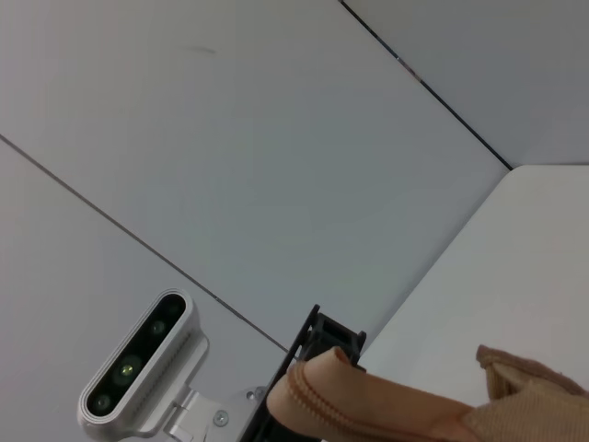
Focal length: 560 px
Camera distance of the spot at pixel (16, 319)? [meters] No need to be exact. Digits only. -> 0.68
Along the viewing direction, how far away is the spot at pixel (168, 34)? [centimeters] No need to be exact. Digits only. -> 68
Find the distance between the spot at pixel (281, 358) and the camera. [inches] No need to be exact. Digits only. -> 30
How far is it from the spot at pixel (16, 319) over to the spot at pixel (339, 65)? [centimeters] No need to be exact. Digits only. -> 51
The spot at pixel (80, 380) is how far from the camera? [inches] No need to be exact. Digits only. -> 28
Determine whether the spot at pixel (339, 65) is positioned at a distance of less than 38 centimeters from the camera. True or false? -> False
